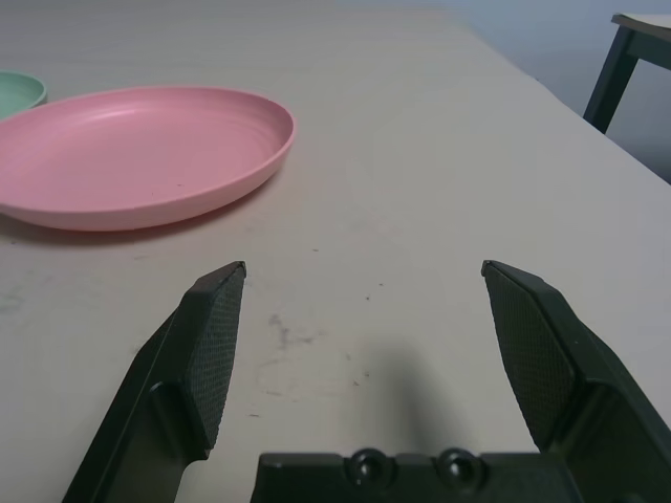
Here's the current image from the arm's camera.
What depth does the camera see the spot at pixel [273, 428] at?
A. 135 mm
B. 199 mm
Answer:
A.
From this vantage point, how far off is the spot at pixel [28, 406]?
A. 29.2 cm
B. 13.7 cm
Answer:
B.
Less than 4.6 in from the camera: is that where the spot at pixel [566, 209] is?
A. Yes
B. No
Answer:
B.
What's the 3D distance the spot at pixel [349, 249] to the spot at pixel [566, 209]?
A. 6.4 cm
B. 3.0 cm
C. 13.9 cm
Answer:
C.
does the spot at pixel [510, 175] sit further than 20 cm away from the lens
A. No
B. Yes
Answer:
B.
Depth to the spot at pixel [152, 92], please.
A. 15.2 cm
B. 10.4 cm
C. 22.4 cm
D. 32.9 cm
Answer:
D.
